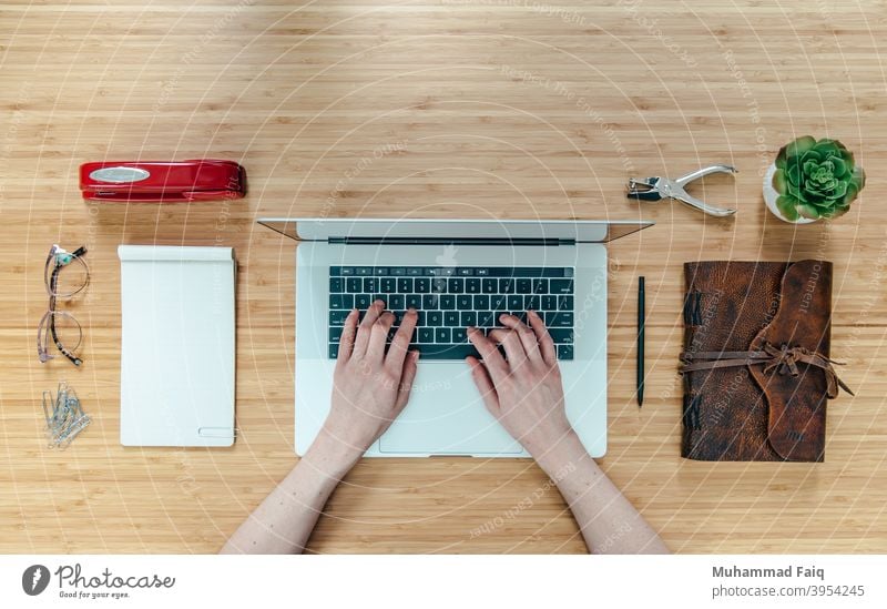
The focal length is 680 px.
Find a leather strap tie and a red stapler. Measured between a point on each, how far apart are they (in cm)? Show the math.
Leather strap tie: at (768, 361), depth ≈ 76.3 cm
Red stapler: at (162, 181), depth ≈ 74.4 cm
Offset across the image ≈ 70.4 cm
Depth offset = 76.3 − 74.4 = 1.9 cm
Straight-line distance = √(offset across the image² + depth offset²) = √(70.4² + 1.9²) = 70.4 cm
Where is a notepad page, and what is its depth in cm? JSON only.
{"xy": [177, 345], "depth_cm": 77.3}
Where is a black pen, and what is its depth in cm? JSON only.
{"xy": [641, 341], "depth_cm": 78.7}
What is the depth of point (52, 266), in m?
0.78
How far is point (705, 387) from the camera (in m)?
0.77
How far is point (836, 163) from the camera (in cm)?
70.1
